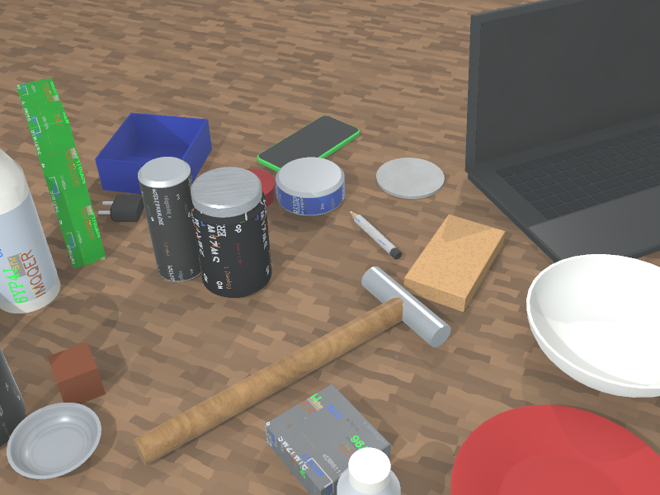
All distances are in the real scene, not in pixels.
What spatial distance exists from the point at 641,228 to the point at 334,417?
45.0cm

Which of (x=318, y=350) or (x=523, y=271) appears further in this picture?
(x=523, y=271)

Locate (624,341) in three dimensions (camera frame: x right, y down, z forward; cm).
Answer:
(29.1, 9.4, 74.5)

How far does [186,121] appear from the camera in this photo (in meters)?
1.012

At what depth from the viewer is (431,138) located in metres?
1.049

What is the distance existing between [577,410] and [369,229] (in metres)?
0.322

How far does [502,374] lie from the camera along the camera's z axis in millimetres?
720

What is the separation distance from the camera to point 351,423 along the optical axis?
646 mm

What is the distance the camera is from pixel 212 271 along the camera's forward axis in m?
0.783

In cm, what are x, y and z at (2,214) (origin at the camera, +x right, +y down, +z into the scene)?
(-31.3, -3.1, 71.7)

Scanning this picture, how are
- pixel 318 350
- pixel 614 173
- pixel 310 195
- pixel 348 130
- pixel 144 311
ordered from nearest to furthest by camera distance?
1. pixel 318 350
2. pixel 144 311
3. pixel 310 195
4. pixel 614 173
5. pixel 348 130

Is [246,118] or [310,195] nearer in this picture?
[310,195]

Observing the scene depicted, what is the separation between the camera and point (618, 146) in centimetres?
100.2

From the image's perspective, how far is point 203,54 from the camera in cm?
126.4

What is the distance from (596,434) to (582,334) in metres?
0.130

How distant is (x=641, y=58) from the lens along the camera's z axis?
0.988 metres

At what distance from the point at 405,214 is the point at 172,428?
1.323 feet

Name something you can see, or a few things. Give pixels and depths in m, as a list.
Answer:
- block (77,374): 0.680 m
- can (170,217): 0.767 m
